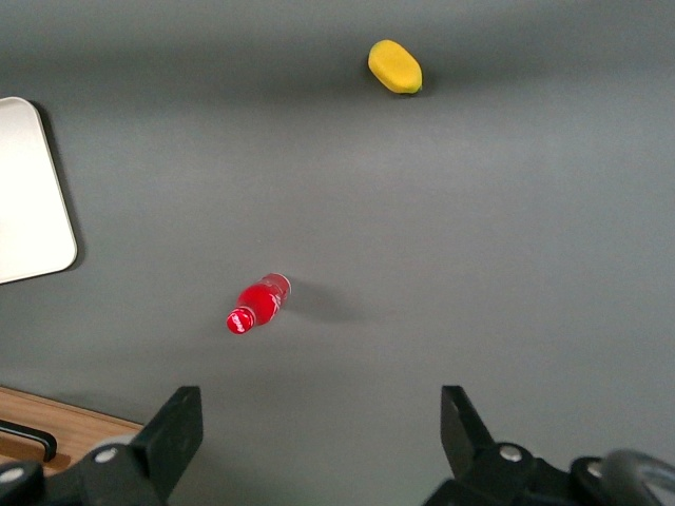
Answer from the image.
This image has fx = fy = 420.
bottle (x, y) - 255,304
